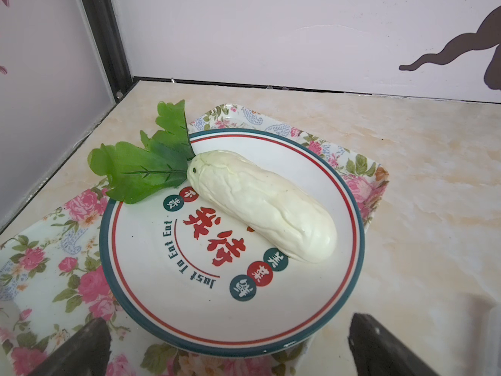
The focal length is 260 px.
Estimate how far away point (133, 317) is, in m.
0.15
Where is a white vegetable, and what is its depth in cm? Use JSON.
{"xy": [250, 192], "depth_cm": 17.7}
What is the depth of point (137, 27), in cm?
40.6
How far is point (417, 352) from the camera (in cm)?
15.9
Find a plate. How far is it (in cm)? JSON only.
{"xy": [202, 281], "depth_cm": 17.9}
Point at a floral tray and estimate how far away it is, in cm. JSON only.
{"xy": [42, 286], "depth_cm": 18.5}
